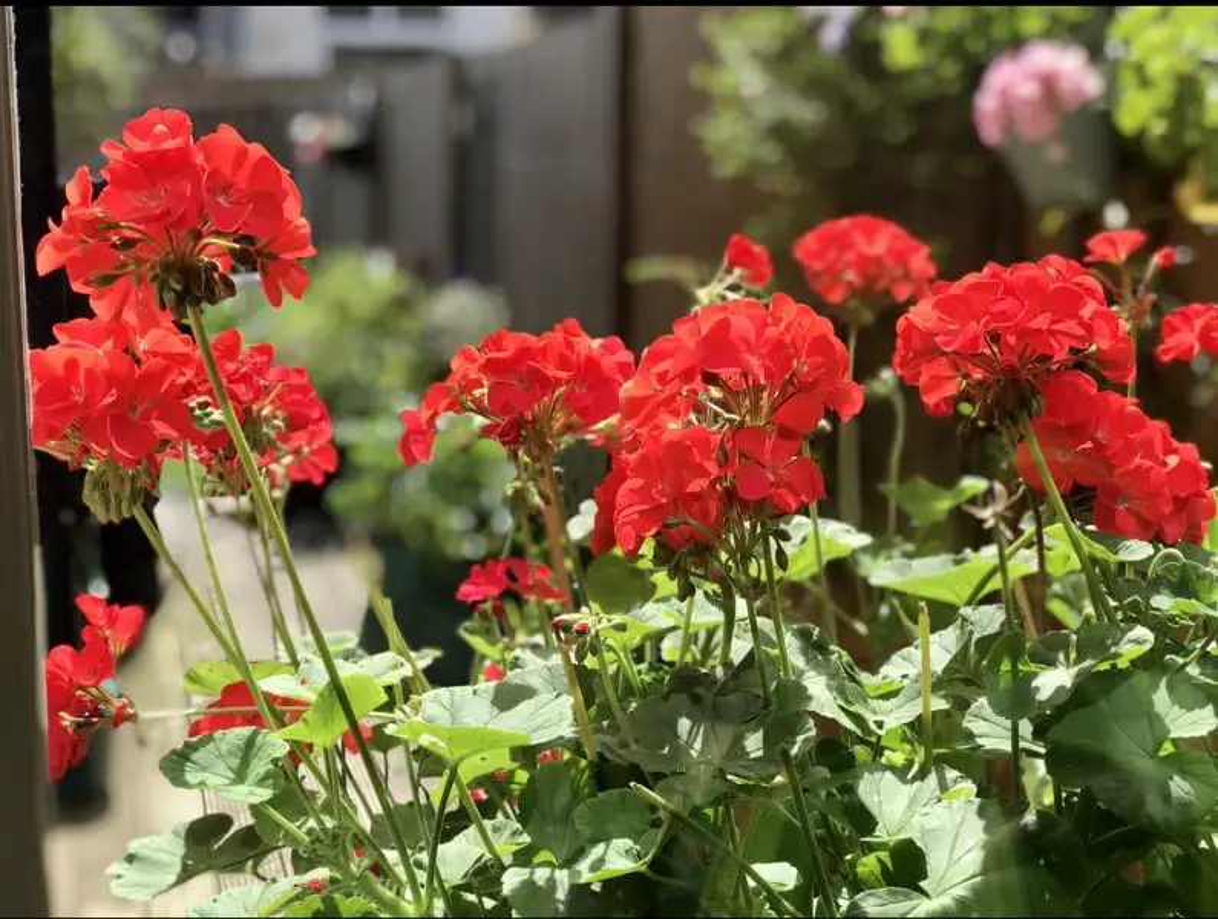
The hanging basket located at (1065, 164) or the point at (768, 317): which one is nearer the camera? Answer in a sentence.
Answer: Out of the hanging basket located at (1065, 164) and the point at (768, 317), closest to the camera is the point at (768, 317).
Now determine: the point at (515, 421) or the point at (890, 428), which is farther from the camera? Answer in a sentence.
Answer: Of the point at (515, 421) and the point at (890, 428), the one sitting further away is the point at (890, 428).
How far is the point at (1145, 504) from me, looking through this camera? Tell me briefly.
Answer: The depth at the point at (1145, 504) is 1.98 metres.
